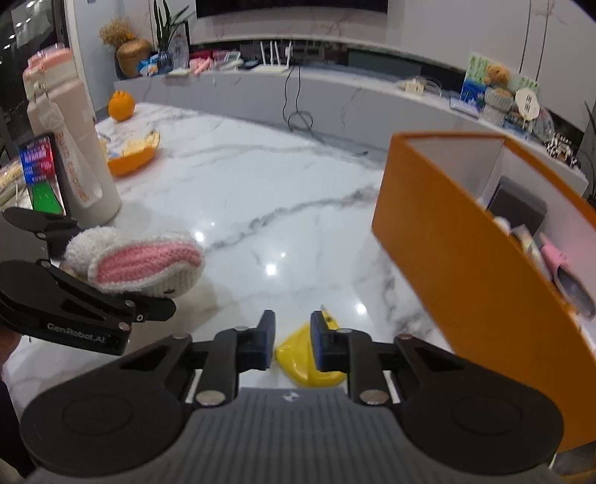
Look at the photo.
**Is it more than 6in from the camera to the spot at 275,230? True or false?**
True.

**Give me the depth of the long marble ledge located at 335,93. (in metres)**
It's 1.185m away.

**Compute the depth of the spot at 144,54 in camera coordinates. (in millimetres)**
Roughly 1582mm.

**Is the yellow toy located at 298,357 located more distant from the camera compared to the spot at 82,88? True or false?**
False.

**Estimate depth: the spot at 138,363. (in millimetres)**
Roughly 72mm from the viewpoint.

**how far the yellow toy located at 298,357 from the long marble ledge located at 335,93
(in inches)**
Close to 52.0in.

